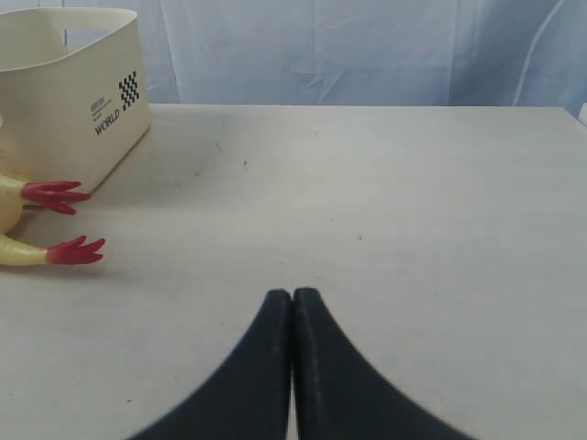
(1) How far is the spot at pixel (110, 251) from the spot at pixel (156, 351) (cm)?
Solution: 12.5 centimetres.
(2) Do you think the spot at pixel (83, 166) or the spot at pixel (377, 102) is closer to the camera?
Solution: The spot at pixel (83, 166).
(3) Quick check: how far is the spot at pixel (238, 14) from the spot at pixel (377, 102) (cm)?
Solution: 26.6 centimetres.
(4) What's the depth of the spot at pixel (326, 175) in this frame (cm)?
Solution: 50.2 centimetres.
(5) Is the spot at pixel (238, 14) less than 30 centimetres out from the lens? Yes or no?
Solution: No.
(6) How far does the camera sit from the spot at pixel (492, 245) (cm)?
Solution: 39.9 centimetres.
